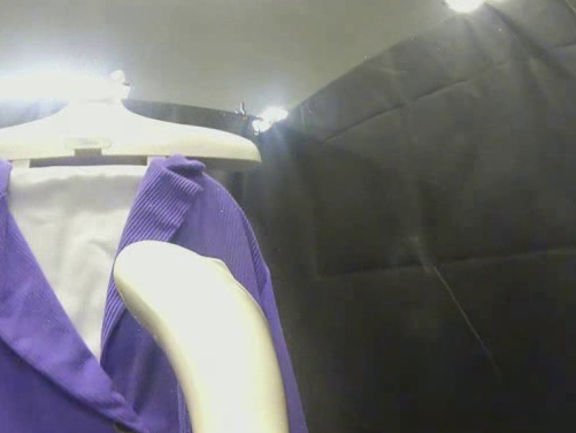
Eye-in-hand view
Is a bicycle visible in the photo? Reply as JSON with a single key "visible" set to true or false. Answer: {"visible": false}
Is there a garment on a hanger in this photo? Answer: Yes, there is
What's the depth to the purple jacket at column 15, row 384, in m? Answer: approx. 0.217 metres
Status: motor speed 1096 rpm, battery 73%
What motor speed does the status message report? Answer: The reported motor speed is 1096 rpm.
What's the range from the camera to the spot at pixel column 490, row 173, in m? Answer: approx. 0.587 metres
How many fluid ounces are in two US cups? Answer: 16 fluid ounces
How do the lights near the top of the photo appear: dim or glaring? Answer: Bright and glaring
